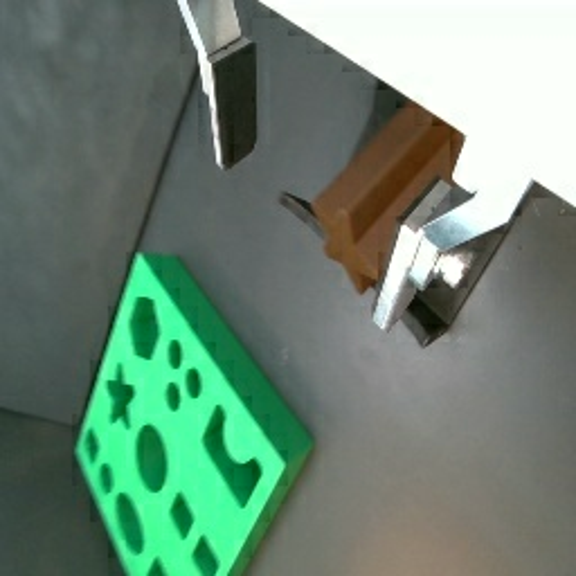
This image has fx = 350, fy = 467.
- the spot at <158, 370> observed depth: 36 cm
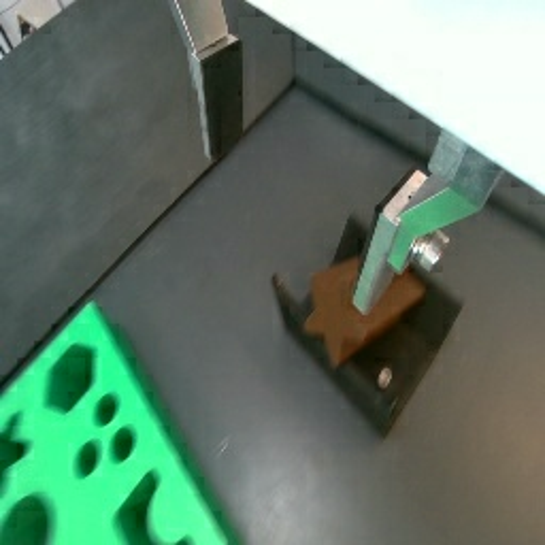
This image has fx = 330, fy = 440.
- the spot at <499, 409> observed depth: 27 cm
